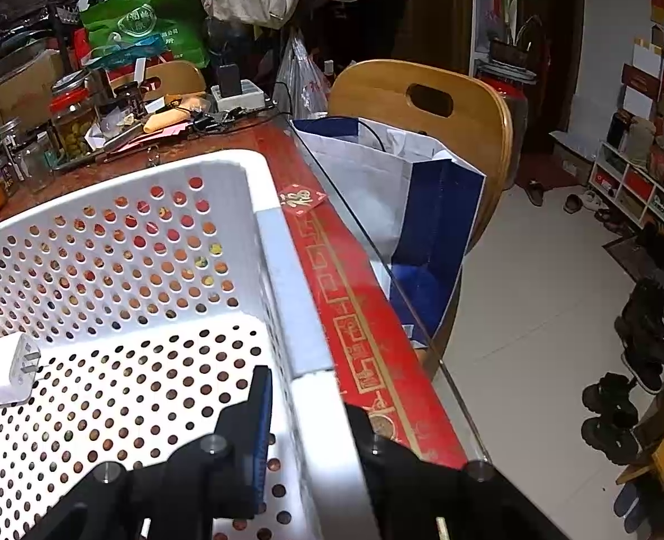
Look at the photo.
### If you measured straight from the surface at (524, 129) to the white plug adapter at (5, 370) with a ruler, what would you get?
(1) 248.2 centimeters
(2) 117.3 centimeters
(1)

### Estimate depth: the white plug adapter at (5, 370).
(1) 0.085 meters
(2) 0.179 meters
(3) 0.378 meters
(2)

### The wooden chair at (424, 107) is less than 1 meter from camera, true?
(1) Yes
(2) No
(1)

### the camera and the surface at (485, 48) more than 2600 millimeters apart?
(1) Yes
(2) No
(2)

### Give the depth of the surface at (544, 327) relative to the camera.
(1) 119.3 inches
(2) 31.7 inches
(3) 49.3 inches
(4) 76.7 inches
(3)

